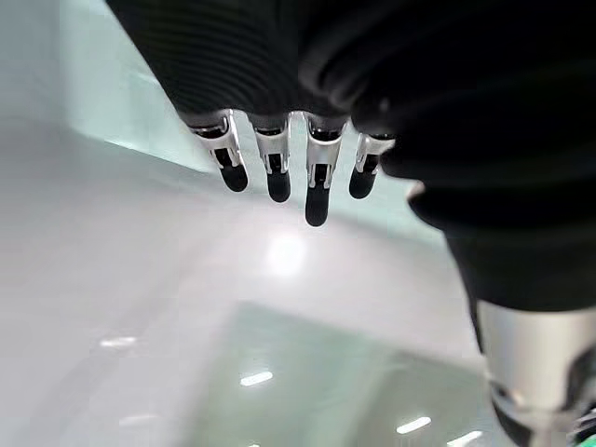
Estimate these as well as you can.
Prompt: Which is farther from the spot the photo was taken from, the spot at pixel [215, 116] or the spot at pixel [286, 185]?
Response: My answer is the spot at pixel [286, 185].

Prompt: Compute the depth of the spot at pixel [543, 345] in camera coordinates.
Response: Close to 6.2 cm.

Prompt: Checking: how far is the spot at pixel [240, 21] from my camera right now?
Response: That's 5.0 cm.

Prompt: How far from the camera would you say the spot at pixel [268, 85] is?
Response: Approximately 5.9 cm.

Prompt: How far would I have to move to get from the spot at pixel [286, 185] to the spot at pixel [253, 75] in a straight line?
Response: approx 13.3 cm

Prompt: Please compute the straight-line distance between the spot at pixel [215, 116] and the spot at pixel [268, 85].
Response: Looks like 2.9 cm.

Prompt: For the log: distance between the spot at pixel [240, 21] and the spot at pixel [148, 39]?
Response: The distance is about 2.0 cm.

